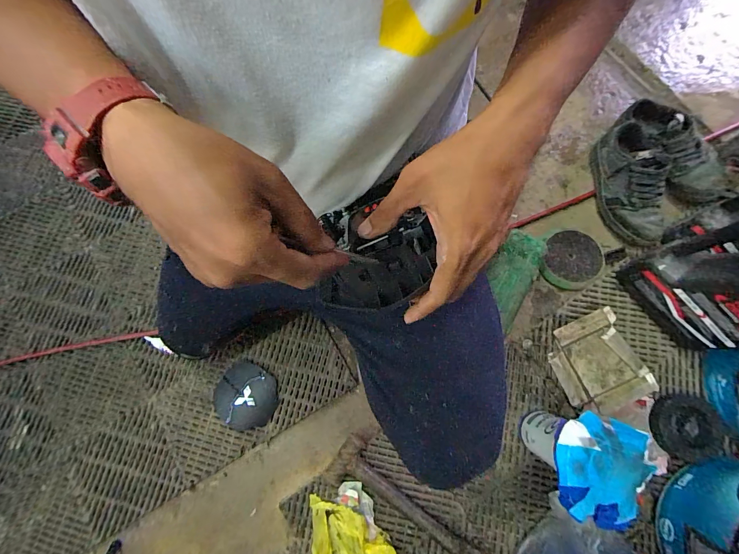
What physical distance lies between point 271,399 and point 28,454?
0.520 m

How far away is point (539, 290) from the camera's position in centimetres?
75.4

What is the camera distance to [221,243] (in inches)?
7.37

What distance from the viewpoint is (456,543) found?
606mm

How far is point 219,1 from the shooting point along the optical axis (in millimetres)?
195

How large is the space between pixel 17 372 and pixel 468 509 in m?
1.010

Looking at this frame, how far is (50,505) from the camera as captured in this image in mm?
675

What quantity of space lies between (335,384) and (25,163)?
101.9 centimetres

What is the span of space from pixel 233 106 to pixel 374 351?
0.280 m

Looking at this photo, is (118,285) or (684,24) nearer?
(118,285)

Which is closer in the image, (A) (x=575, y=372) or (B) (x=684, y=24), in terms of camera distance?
(A) (x=575, y=372)

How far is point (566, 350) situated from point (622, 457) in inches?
10.57

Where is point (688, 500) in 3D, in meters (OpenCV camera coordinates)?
(0.564, 0.396, 0.585)

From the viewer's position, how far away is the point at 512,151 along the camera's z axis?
23.9cm

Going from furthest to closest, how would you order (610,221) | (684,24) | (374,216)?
(684,24) > (610,221) > (374,216)

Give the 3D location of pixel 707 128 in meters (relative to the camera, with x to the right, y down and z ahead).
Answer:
(0.837, -0.368, 0.818)

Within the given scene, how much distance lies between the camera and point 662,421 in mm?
649

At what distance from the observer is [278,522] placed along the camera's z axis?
2.181 ft

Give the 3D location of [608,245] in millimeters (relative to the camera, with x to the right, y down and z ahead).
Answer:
(549, -71, 758)

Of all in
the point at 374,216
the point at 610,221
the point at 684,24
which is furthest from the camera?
the point at 684,24

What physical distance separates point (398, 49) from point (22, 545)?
107.6 cm

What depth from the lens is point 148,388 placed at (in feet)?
2.372
